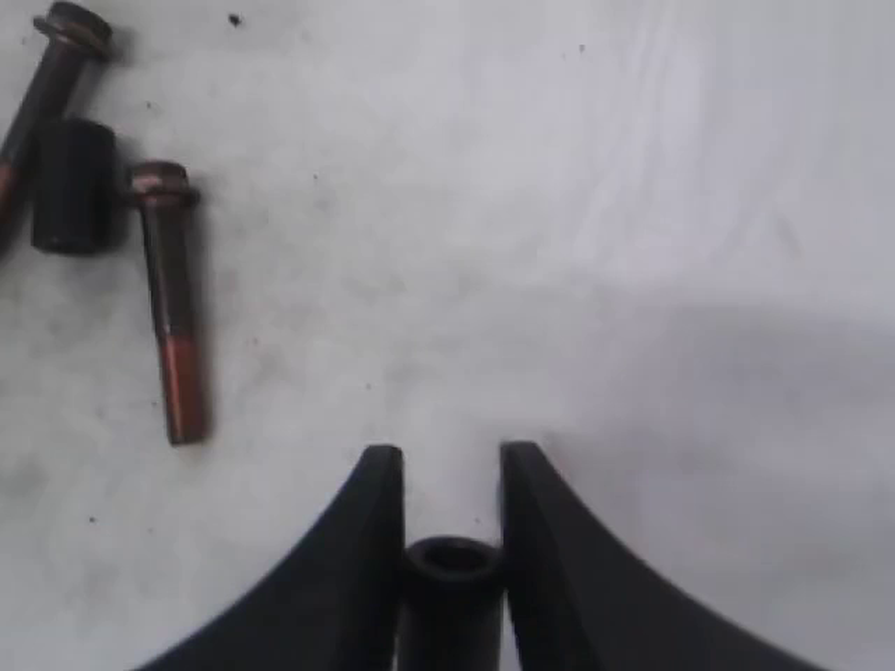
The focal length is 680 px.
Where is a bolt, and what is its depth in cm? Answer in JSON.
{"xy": [160, 192], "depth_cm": 18.1}
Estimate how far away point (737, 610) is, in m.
0.173
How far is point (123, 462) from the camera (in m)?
0.181
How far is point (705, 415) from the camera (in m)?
0.180
